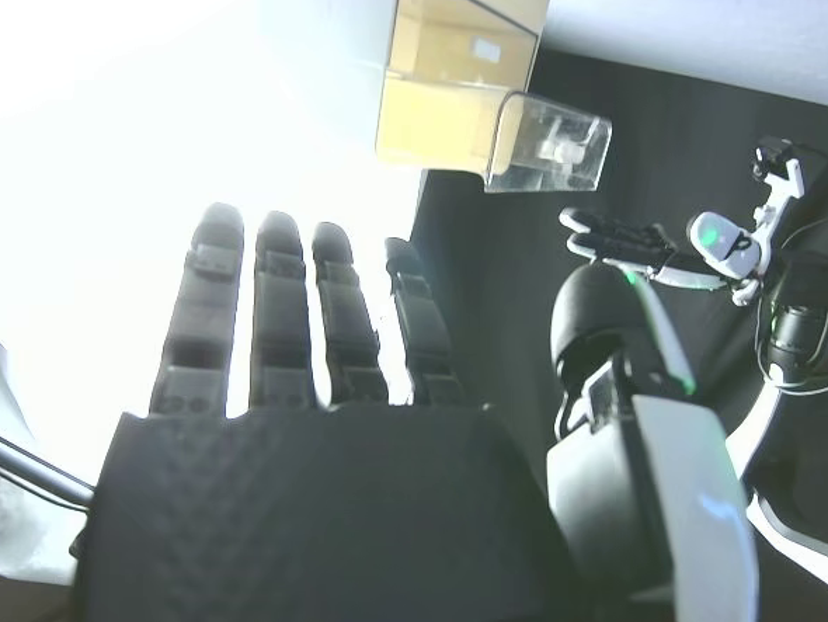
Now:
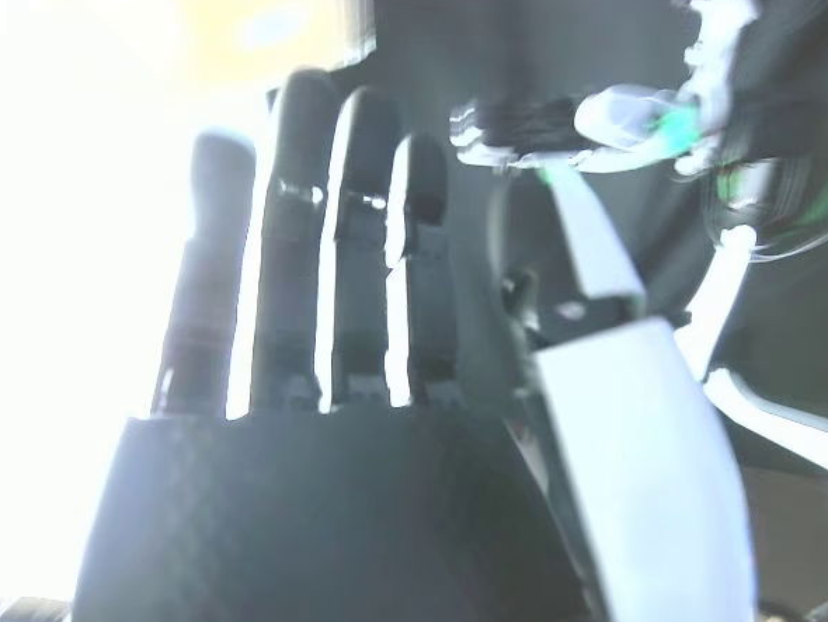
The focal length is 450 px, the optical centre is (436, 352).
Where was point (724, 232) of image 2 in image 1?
[772, 366]
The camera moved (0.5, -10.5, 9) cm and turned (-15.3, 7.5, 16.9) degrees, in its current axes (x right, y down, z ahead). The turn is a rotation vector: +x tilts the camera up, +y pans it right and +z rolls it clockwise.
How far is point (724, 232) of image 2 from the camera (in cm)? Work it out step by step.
Match in image 1: (772, 366)
Lens distortion: too large to triangulate
Estimated depth ≈ 42.4 cm
